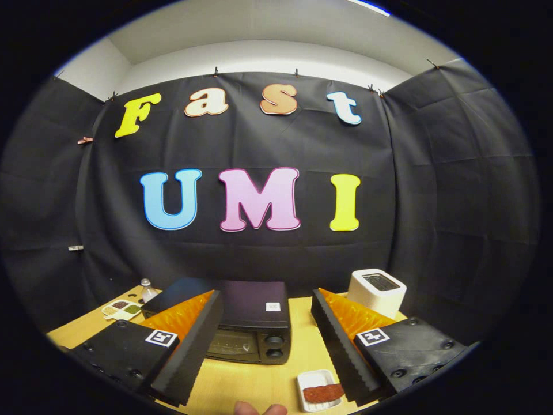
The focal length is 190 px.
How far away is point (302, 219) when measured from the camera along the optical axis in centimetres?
82.2

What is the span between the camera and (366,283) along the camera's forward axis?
18.31 inches

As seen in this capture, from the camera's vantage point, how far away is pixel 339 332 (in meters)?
0.07

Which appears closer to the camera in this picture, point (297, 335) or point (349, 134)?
point (297, 335)

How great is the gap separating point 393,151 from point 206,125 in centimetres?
101.8

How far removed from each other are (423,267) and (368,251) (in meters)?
0.34

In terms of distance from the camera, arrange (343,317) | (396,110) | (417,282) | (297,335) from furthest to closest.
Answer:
(396,110) > (417,282) > (297,335) > (343,317)

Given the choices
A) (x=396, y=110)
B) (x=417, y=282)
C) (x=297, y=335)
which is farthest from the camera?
(x=396, y=110)

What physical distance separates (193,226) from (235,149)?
1.446 ft

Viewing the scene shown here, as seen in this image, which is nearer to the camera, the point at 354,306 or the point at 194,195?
the point at 354,306

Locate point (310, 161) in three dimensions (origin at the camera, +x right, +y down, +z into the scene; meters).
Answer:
(0.158, -0.245, 0.835)

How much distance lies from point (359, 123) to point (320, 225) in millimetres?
682

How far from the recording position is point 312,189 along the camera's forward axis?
831mm

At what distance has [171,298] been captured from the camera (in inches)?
14.10

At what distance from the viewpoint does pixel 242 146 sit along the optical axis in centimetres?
80.7

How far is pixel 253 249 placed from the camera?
31.38 inches

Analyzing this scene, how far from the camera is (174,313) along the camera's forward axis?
0.09 m

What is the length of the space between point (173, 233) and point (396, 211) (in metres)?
1.13

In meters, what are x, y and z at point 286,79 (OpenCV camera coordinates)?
(0.067, -0.847, 0.847)

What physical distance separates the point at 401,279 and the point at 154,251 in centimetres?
129.2

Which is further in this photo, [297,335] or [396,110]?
[396,110]

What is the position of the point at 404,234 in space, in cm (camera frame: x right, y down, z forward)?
(68.1, 15.3, 82.9)

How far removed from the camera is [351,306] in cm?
10.2
